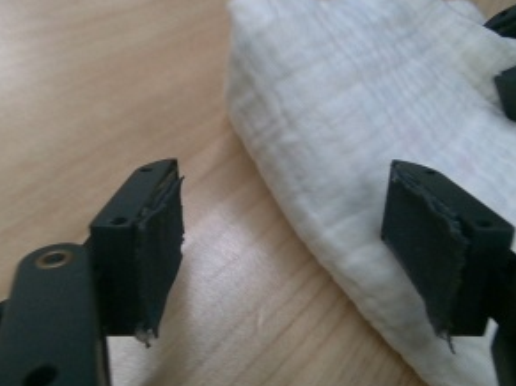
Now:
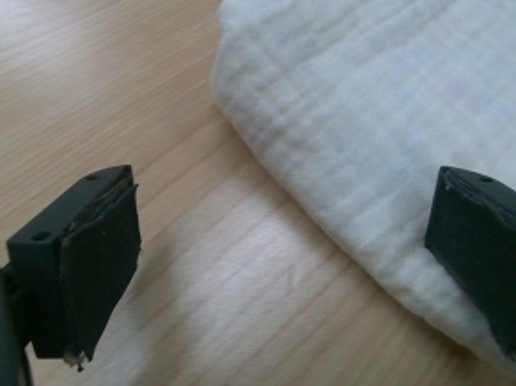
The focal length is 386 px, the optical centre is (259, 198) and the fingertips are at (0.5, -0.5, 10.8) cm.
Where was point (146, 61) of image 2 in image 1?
[115, 104]
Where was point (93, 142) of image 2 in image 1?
[60, 182]
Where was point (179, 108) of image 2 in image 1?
[149, 152]
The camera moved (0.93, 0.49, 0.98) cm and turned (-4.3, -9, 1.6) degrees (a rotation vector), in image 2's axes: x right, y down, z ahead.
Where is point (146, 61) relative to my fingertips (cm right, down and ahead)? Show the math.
Match in image 1: (115, 104)
Lens distortion: small
With the camera's turn undone = (115, 104) rotated by (4.3, 9, -1.6) degrees = (176, 81)
Disparity in x = 176 − 146 = 30 px
Pixels from centre = 176 − 259 = -83 px
Depth = (focal length × move right − pixels from centre × move ahead) / disparity = (386 × 0.93 − (-83) × 0.98) / 30 = (358.98 − (-81.34)) / 30 = 440.32 / 30 = 14.7 cm
Right of the camera = (x − centre x) × depth / focal length = (146 − 259) × 14.7 / 386 = -4.3 cm
Down from the camera = (y − centre y) × depth / focal length = (61 − 198) × 14.7 / 386 = -5.2 cm
From the fingertips = (right, down, depth) − fingertips = (-4.3, -5.2, 14.7) − (0.5, -0.5, 10.8) = (-4.8, -4.7, 3.9) cm
Between the fingers? no
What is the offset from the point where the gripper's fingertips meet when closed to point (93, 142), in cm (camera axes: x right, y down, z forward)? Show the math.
Match in image 1: (60, 182)
Lens distortion: small
With the camera's turn undone = (60, 182) rotated by (4.3, 9, -1.6) degrees = (130, 159)
Disparity in x = 130 − 93 = 37 px
Pixels from centre = 130 − 259 = -129 px
Depth = (focal length × move right − pixels from centre × move ahead) / disparity = (386 × 0.93 − (-129) × 0.98) / 37 = (358.98 − (-126.42)) / 37 = 485.4 / 37 = 13.1 cm
Right of the camera = (x − centre x) × depth / focal length = (93 − 259) × 13.1 / 386 = -5.6 cm
Down from the camera = (y − centre y) × depth / focal length = (142 − 198) × 13.1 / 386 = -1.9 cm
From the fingertips = (right, down, depth) − fingertips = (-5.6, -1.9, 13.1) − (0.5, -0.5, 10.8) = (-6.1, -1.4, 2.3) cm
Between the fingers? no
